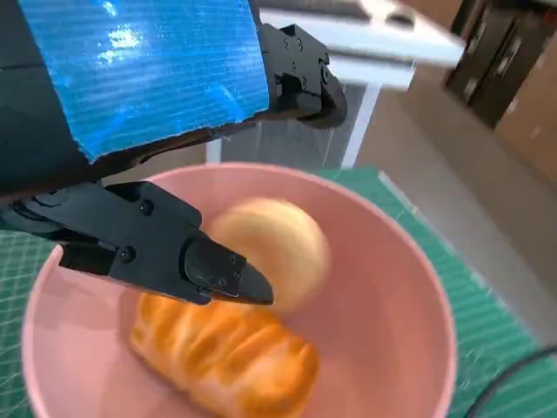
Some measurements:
### Say the depth of point (335, 239). Measure in cm.
24.6

### Say the depth of point (34, 247). Measure in cm.
27.5

### At what distance from the camera does point (14, 269) appear, in cm?
25.8

### In three-dimensional space, how far apart are point (425, 238) and point (14, 269), in cm?
37.7

### Based on this photo, what's the distance between point (374, 275) and point (311, 198), in cm?
6.8

### Checking: how far is point (425, 238) from my camera right now, in cm?
36.7

### How far is point (321, 209) from where the picture was taken, in cm?
24.5

